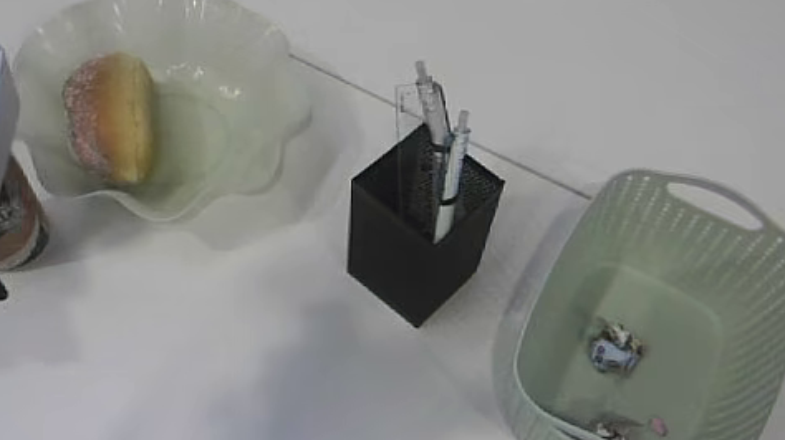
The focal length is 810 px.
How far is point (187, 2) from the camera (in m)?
0.658
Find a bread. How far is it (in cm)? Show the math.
Position in the image: (113, 114)
Opposite edges: (109, 55), (109, 186)
Apparent size = 186 - 55 = 131 px
Real size ~ 10.1 cm
Depth = focal length * real size / apparent size = 810 * 10.1 / 131 = 62.5 cm
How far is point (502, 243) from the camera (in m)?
0.632
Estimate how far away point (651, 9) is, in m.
0.766
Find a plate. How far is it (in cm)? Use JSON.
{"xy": [161, 101], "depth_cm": 66.7}
